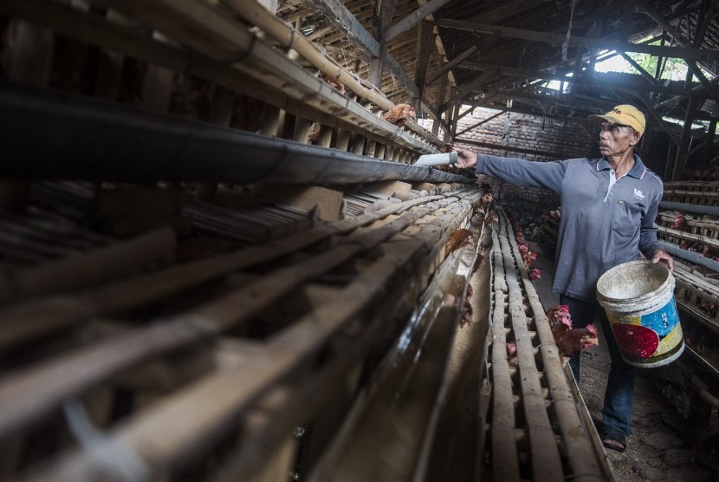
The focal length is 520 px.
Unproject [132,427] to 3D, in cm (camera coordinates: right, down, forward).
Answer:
(-25, 21, 58)

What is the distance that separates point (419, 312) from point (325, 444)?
0.93 m

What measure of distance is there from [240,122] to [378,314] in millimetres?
1408

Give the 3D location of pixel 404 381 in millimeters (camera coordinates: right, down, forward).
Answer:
(140, 430, 1609)

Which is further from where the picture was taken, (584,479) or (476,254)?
(476,254)

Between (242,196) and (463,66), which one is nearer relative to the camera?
(242,196)

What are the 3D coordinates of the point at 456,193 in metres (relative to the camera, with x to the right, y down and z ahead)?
(1.35, -0.66, 7.29)

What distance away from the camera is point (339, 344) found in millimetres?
1054

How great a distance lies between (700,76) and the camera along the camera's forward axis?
9531 mm

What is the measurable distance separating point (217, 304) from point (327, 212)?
5.28ft

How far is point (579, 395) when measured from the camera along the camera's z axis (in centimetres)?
290

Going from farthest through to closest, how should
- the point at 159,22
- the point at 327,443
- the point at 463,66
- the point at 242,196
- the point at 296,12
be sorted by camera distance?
the point at 463,66, the point at 296,12, the point at 242,196, the point at 159,22, the point at 327,443

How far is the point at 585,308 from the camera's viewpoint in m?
4.50

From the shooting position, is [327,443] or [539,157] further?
[539,157]

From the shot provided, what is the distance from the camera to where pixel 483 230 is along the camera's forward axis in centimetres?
827

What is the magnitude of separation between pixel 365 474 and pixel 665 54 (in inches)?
379

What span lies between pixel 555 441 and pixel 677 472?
2826mm

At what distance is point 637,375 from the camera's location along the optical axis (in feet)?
21.2

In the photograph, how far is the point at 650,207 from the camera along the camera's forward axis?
167 inches

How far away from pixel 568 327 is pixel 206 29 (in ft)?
11.6

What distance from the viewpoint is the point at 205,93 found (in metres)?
2.06

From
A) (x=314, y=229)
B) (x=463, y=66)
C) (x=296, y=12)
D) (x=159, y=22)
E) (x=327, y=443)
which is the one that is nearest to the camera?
(x=327, y=443)

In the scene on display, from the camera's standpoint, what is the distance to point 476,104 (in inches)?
615
